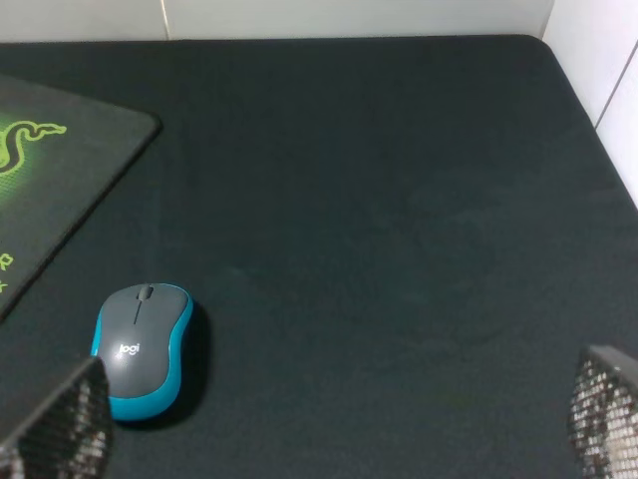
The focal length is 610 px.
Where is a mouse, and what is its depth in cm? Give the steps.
Position in the image: (143, 344)
Opposite edges: (126, 421), (150, 284)
Apparent size = sqrt((150 - 126)^2 + (421 - 284)^2) = 139 px
Physical size ≈ 8.7 cm
Depth = focal length * physical size / apparent size = 610 * 8.7 / 139 = 38.2 cm
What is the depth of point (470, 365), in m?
0.400
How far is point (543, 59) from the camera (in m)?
0.631
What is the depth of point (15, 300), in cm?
42.3
